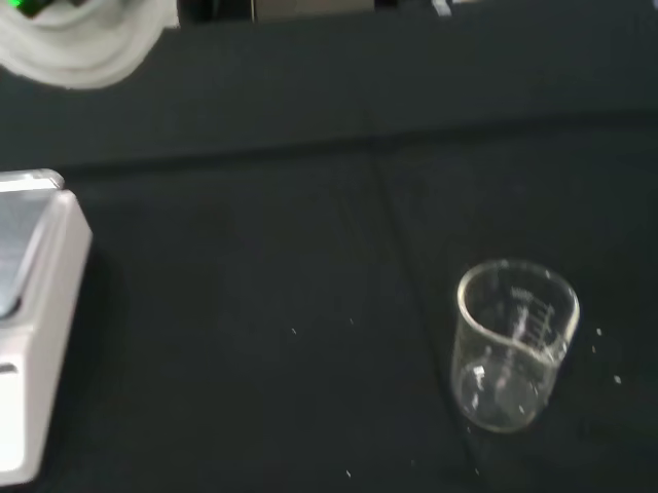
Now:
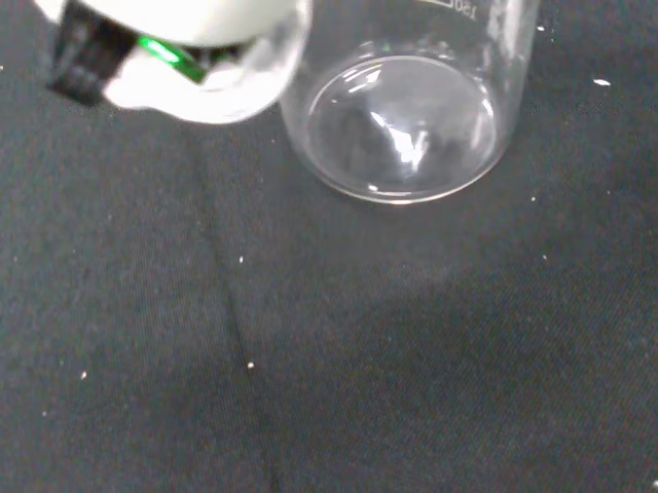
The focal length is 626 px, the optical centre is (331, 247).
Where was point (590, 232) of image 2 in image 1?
[604, 448]
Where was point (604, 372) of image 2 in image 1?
out of view
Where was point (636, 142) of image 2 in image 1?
[627, 412]
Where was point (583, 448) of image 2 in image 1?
out of view
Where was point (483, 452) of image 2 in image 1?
out of view
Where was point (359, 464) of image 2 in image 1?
out of view
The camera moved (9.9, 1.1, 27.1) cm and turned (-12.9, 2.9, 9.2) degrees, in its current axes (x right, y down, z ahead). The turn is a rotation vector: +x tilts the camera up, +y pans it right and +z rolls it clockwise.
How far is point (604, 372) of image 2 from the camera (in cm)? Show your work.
Same point in image 1: out of view, so can't triangulate
Estimated depth ≈ 14.4 cm
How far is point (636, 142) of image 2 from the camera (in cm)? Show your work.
Same point in image 1: (627, 412)
Lens distortion: small
With the camera's turn undone = (627, 412) rotated by (12.9, -2.9, -9.2) degrees = (593, 222)
Disparity in y = 222 − 142 = 80 px
Pixels from centre = 222 − 247 = -25 px
Depth = (focal length × move down − pixels from centre × move ahead) / disparity = (626 × 1.1 − (-25) × 27.1) / 80 = (688.6 − (-677.5)) / 80 = 1366.1 / 80 = 17.1 cm
